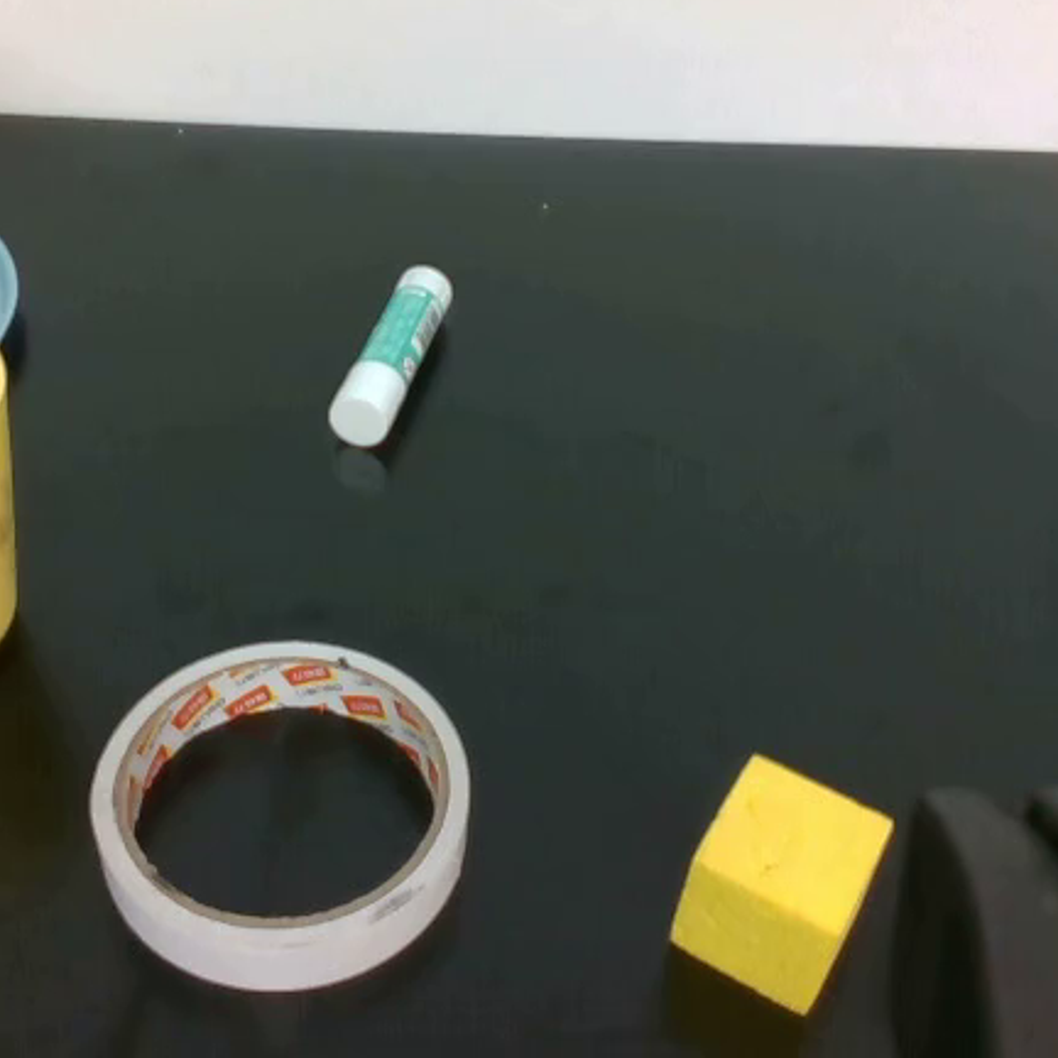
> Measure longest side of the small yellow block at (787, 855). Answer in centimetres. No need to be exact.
5 centimetres
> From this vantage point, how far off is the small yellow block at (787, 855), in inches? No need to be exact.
13 inches
